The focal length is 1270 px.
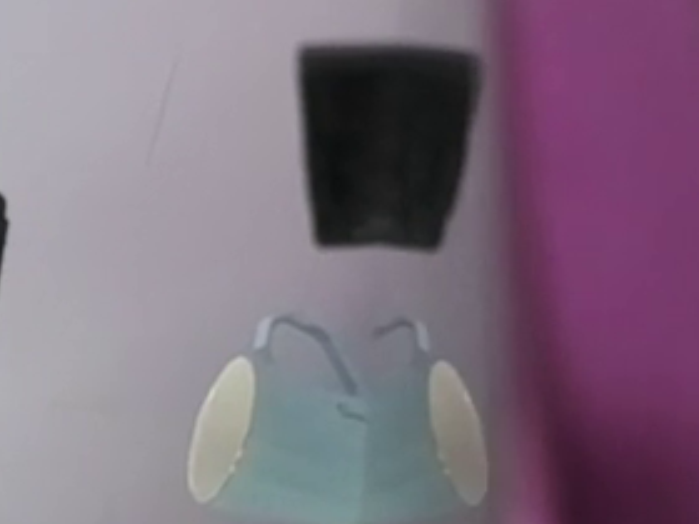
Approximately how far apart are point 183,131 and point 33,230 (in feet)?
0.376

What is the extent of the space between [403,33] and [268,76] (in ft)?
0.351

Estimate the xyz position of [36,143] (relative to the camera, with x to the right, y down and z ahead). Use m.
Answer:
(-0.190, -0.071, 0.768)

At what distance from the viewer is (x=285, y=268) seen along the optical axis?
2.739ft

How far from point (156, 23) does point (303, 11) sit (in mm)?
103

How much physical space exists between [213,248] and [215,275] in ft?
0.057

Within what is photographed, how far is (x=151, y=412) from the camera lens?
793 mm

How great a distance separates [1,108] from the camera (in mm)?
760

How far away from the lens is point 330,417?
0.684 meters

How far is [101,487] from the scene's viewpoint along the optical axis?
0.778 m

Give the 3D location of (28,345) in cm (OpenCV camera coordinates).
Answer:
(-19.3, 5.0, 76.3)

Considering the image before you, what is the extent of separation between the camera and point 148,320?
79.4 centimetres

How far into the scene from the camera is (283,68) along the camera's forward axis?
2.753 ft

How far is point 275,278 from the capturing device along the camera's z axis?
832 millimetres

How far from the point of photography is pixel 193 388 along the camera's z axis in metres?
0.805

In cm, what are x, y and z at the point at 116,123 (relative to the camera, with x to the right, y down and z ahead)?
(-14.5, -8.5, 79.0)
